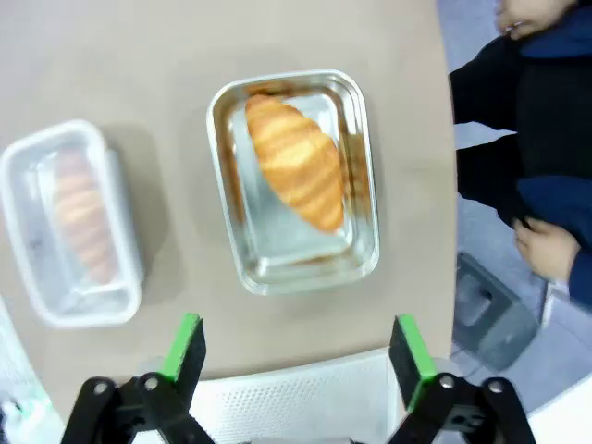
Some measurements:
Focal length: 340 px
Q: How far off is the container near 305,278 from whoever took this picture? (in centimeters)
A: 30.6 centimeters
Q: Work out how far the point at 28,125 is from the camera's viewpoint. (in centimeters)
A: 27.7 centimeters
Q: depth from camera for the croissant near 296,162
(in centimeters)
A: 27.2 centimeters
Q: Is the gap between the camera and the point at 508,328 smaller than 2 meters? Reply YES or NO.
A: YES
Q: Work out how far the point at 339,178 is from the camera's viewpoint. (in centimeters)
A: 29.7 centimeters
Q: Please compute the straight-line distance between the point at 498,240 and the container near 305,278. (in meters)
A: 1.439 meters
